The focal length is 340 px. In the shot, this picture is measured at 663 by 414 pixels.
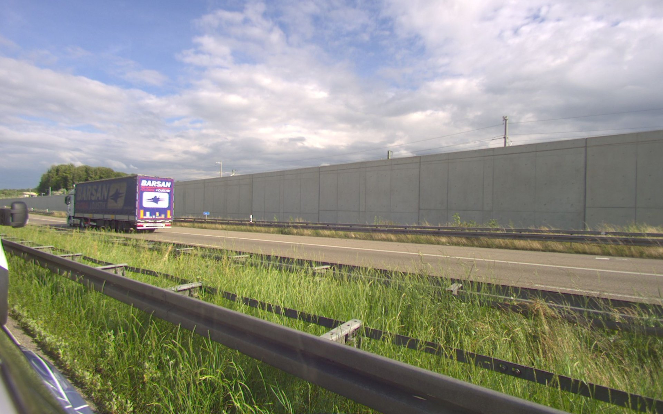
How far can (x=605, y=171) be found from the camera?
1888cm

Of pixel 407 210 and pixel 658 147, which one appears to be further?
pixel 407 210

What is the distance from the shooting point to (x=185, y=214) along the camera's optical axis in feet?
77.2

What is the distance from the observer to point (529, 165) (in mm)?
21228

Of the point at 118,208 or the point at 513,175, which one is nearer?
the point at 513,175

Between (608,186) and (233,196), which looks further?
(233,196)

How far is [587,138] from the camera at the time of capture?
19.4m

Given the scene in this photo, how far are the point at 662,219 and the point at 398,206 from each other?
1485 centimetres

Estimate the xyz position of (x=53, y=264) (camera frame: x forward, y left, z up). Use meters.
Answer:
(5.89, 4.67, -0.98)

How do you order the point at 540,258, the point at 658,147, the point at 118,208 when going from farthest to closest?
the point at 118,208, the point at 658,147, the point at 540,258

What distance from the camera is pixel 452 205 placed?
79.5 ft

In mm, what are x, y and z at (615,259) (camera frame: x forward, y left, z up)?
(12574, -10537, -1901)

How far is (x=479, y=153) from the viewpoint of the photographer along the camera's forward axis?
75.9ft

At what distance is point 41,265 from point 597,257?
16609 millimetres

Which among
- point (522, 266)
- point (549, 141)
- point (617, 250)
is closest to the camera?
point (522, 266)

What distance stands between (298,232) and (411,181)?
9.31m

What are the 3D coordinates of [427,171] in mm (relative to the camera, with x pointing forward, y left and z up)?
(25477, -7464, 2486)

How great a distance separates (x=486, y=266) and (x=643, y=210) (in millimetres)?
14092

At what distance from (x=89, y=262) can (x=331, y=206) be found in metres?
25.8

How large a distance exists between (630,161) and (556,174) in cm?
331

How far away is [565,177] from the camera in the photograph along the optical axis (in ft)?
65.8

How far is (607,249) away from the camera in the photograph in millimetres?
14023

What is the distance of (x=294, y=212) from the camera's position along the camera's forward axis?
34.3 m
